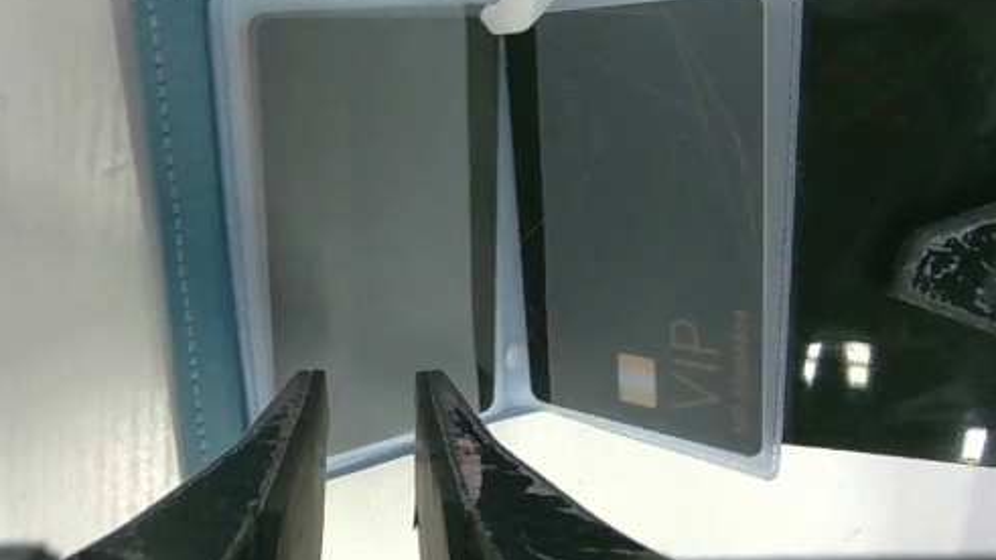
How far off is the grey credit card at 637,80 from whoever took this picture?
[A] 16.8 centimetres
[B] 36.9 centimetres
[A]
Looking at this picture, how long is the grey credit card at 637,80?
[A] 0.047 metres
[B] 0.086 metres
[B]
